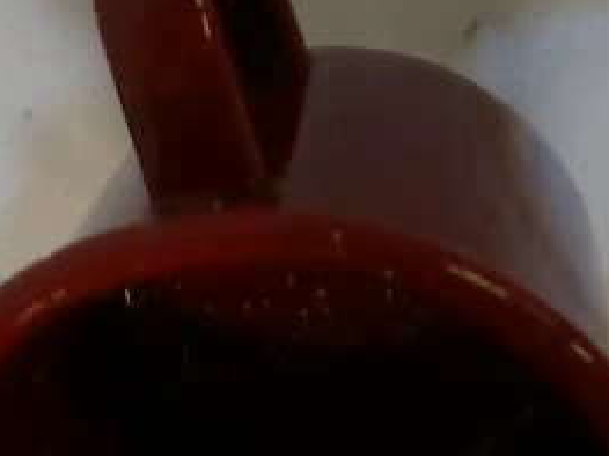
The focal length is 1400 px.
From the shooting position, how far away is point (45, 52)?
0.973ft

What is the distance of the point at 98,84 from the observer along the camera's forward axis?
0.296 metres

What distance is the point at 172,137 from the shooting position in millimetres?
147

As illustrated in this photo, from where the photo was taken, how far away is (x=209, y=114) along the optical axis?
0.481 ft

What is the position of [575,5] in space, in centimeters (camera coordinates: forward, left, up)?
(27.4, -5.3, 4.4)

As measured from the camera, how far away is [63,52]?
0.296 metres

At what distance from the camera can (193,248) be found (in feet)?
0.423

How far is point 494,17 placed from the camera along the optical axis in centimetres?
27.7

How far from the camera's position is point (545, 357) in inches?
5.18

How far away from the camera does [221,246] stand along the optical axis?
0.128m
